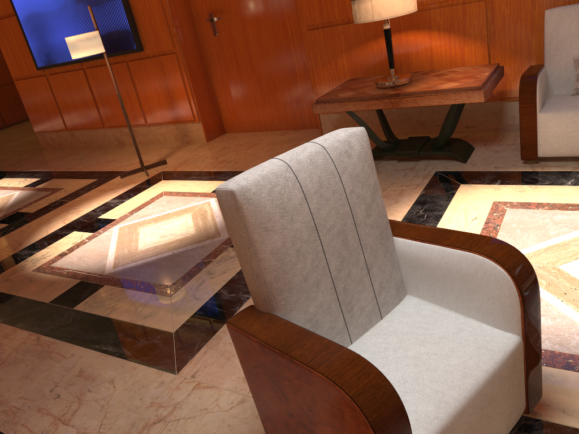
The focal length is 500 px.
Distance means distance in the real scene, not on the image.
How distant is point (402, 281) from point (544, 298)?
2.66 feet

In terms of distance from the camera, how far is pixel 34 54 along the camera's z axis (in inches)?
258

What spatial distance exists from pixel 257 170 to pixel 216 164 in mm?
3626

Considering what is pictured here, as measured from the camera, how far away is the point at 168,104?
5.82 m

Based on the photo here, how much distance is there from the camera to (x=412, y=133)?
4.54m

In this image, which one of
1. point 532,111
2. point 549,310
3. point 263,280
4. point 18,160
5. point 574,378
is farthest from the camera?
point 18,160

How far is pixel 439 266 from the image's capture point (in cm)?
158

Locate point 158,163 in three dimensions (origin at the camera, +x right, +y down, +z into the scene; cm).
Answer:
(-139, -35, 529)

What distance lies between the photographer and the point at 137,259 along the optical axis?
3.31m

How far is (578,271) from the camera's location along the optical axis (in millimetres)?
2246

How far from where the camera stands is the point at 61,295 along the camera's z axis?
10.0 feet

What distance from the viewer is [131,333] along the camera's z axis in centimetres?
253

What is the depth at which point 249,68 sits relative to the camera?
217 inches

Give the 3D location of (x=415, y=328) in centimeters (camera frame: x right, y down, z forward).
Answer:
(38, 40, 153)

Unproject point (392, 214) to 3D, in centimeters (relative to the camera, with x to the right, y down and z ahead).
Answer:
(64, 11, 315)

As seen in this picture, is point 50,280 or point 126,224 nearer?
point 50,280

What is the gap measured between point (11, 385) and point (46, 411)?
0.35m

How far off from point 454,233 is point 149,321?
5.50 feet

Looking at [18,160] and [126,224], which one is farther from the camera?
[18,160]

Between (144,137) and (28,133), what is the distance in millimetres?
4298

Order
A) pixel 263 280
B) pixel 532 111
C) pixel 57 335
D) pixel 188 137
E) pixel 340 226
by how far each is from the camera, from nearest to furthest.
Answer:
pixel 263 280 → pixel 340 226 → pixel 57 335 → pixel 532 111 → pixel 188 137

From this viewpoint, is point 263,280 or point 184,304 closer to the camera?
point 263,280

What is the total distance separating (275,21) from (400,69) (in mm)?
1526
